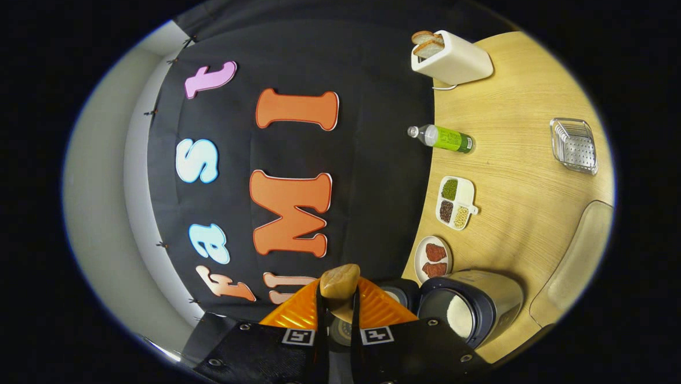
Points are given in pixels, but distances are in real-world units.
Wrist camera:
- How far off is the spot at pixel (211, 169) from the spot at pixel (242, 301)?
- 0.845 m.
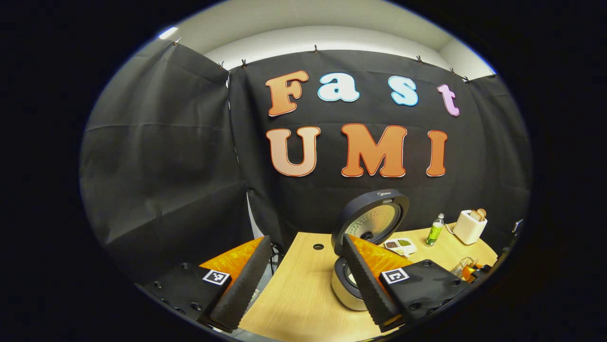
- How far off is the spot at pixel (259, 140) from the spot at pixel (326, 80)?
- 0.602 m.
